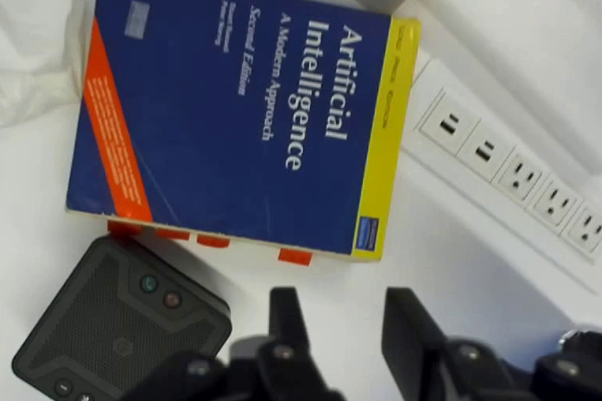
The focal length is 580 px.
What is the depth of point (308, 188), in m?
0.436
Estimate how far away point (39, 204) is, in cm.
46.5
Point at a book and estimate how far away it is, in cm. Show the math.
Position in the image: (243, 107)
Edges: (83, 88), (399, 140)
Apparent span = √((399 - 83)² + (140 - 88)²) = 320 px
Actual span ≈ 23.9 cm
Distance = focal length · actual span / apparent span = 580 · 23.9 / 320 = 43.3 cm
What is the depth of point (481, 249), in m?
0.503
